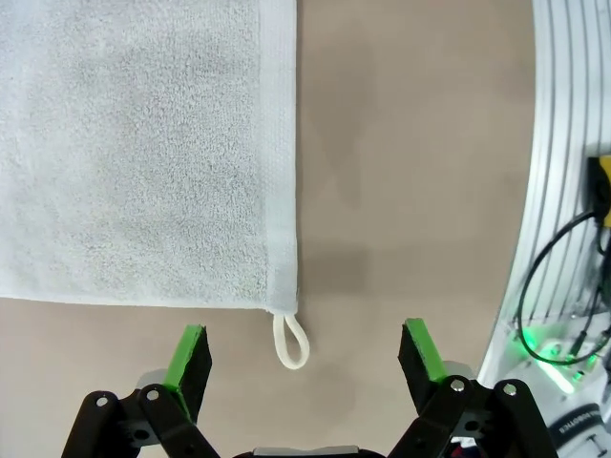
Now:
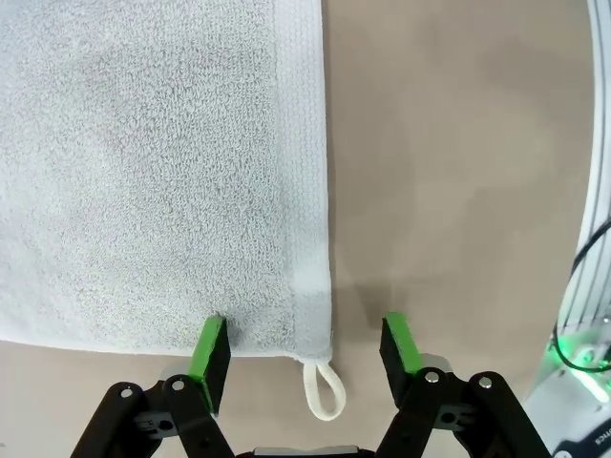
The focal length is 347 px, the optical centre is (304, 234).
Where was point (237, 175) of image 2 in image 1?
[225, 155]
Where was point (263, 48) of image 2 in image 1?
[250, 58]
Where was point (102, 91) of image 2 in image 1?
[123, 84]
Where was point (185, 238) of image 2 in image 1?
[182, 203]
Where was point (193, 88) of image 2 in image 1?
[195, 86]
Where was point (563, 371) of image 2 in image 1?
[530, 362]
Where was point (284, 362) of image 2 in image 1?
[258, 313]
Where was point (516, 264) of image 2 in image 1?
[456, 239]
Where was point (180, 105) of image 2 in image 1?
[185, 99]
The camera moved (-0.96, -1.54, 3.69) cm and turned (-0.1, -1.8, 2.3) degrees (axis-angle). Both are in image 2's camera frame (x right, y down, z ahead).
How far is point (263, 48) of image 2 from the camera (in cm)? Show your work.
Same point in image 1: (250, 58)
Lens distortion: too large to triangulate
Depth ≈ 11.4 cm
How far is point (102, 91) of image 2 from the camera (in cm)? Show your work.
Same point in image 1: (123, 84)
Lens distortion: too large to triangulate
Depth ≈ 11.6 cm
